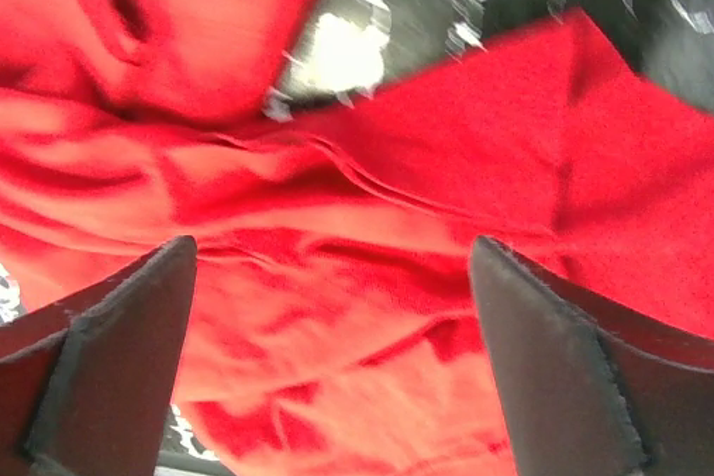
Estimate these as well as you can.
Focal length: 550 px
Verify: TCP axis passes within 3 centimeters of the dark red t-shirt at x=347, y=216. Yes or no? No.
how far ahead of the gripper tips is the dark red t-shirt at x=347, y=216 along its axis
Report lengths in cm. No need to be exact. Approximately 5 centimeters.
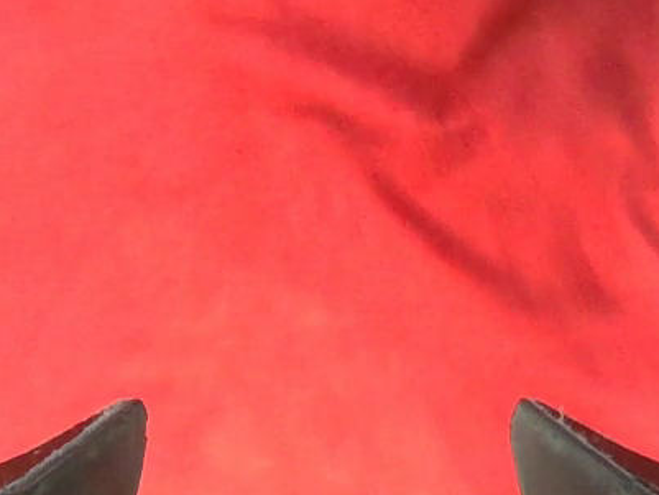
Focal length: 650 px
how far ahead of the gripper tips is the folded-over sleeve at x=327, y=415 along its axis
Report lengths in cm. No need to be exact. Approximately 8 centimeters.
